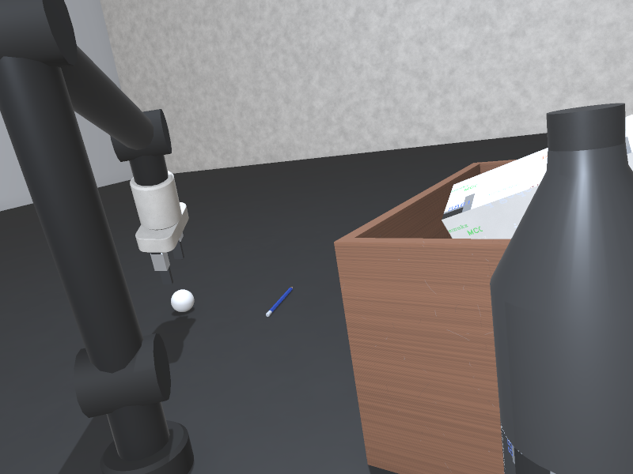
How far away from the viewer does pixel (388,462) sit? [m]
0.464
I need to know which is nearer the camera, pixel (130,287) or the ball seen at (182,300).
ball seen at (182,300)
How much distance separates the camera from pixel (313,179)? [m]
2.555
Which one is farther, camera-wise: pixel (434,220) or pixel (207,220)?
pixel (207,220)
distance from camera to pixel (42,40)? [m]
0.352
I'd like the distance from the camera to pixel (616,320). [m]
0.196
